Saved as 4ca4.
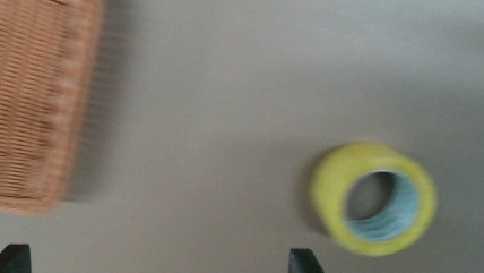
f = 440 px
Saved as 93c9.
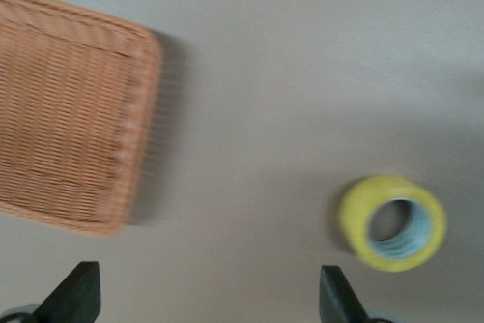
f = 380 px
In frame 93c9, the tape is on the right.
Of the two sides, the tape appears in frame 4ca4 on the right.
